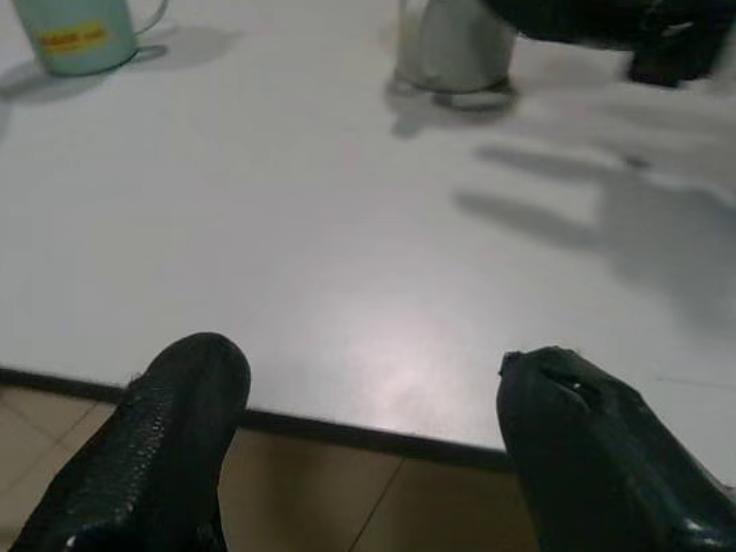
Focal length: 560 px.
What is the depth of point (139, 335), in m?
0.232
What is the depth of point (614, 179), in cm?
27.5
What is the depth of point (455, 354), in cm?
21.6
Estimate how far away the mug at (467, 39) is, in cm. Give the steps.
True size ≈ 6.8 cm
Endpoints: (399, 35), (513, 42)
Size in pixels = √((513 − 399)² + (42 − 35)²) = 114 px
Distance from the camera = focal length × true size ÷ size in pixels = 560 × 6.8 ÷ 114 = 33.4 cm
